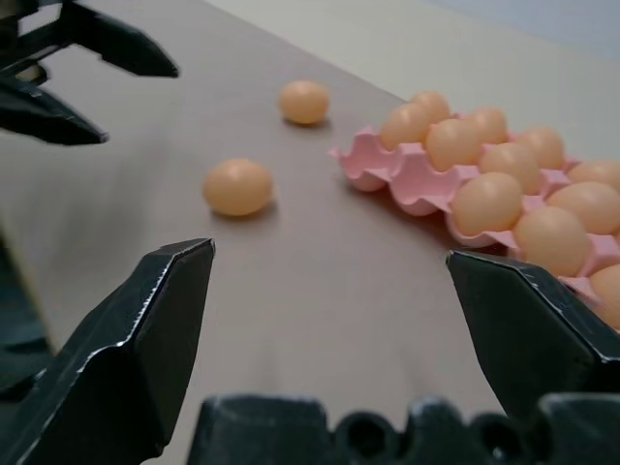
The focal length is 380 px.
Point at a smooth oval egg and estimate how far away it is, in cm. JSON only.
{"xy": [487, 203], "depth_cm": 23.2}
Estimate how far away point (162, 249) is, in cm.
8.1
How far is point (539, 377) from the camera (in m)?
0.068
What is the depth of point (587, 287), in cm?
20.6
